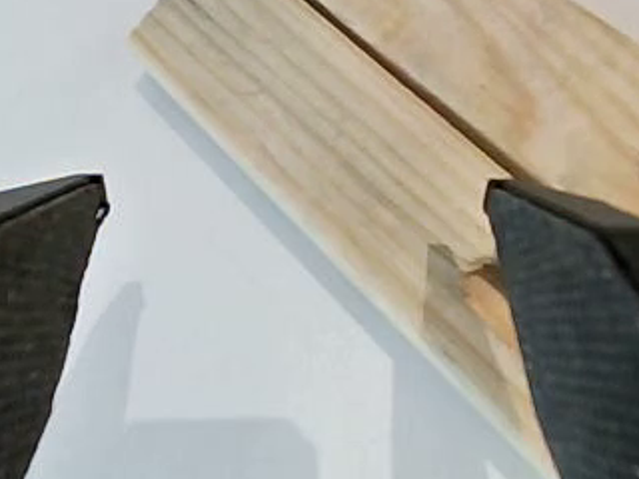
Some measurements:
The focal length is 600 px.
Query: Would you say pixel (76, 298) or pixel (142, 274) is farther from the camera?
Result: pixel (142, 274)
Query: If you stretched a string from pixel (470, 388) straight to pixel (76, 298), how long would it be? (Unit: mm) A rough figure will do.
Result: 68
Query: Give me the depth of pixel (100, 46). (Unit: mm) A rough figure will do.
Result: 156
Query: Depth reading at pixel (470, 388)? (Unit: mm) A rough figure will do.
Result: 110
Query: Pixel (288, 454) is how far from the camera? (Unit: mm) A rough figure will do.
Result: 129
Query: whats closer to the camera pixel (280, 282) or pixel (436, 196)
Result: pixel (436, 196)
